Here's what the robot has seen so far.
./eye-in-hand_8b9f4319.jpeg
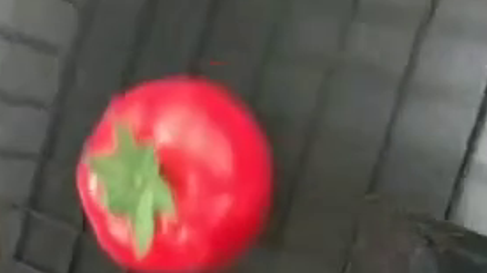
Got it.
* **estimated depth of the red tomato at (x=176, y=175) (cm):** 18
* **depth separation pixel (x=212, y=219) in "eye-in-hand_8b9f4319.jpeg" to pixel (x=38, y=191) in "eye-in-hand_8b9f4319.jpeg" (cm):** 7
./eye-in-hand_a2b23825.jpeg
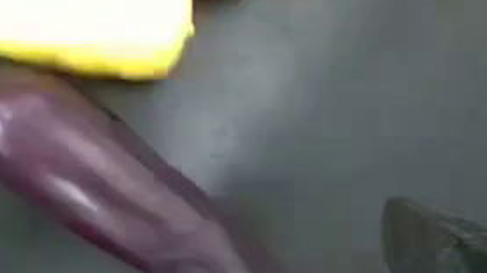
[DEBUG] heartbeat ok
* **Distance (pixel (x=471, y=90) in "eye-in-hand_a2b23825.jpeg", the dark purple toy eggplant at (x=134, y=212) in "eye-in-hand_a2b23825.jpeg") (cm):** 15
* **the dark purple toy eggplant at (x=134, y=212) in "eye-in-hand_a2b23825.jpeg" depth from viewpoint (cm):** 18
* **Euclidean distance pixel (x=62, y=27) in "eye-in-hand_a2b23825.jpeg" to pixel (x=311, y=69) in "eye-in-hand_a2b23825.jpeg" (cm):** 10
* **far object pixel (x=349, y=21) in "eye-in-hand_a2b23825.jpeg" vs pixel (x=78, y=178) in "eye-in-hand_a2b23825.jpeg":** pixel (x=349, y=21) in "eye-in-hand_a2b23825.jpeg"
